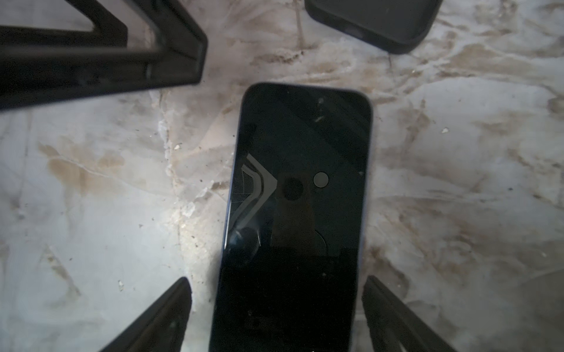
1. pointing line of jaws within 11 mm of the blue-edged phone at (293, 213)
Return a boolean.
False
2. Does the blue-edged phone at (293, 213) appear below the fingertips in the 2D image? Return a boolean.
False
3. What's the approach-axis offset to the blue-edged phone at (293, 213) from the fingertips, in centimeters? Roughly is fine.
2 cm
